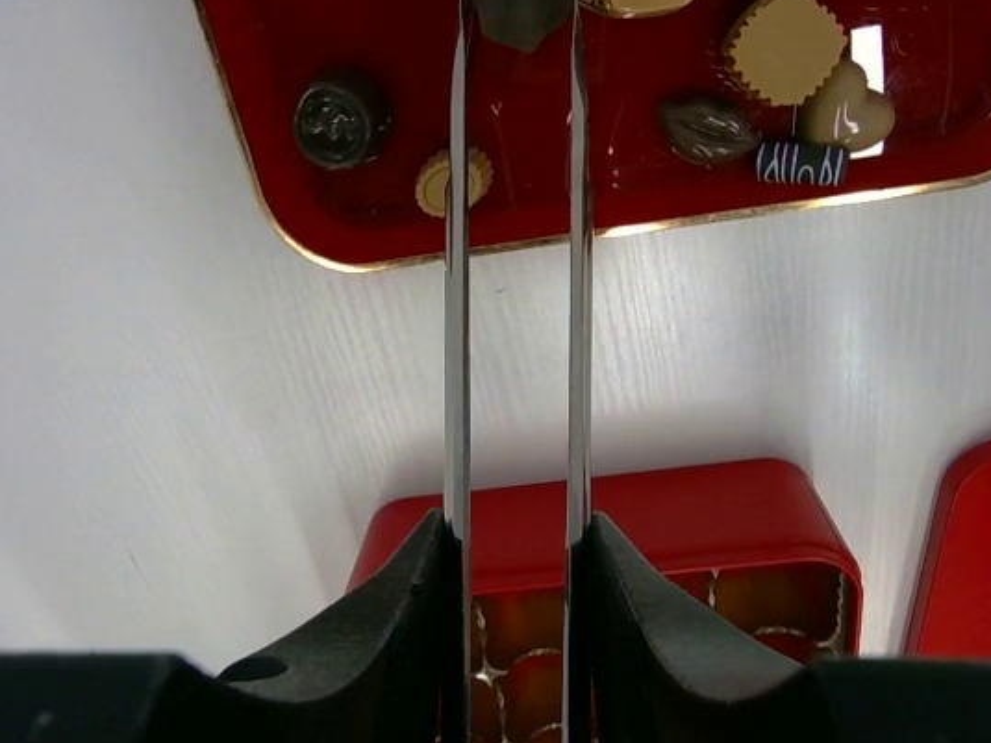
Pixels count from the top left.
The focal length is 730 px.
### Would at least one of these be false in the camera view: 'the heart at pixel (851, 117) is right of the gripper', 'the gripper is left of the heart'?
No

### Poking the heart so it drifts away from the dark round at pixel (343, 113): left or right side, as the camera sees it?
Left

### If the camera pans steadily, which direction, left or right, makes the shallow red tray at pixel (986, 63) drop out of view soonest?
Left

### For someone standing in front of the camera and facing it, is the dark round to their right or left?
Right

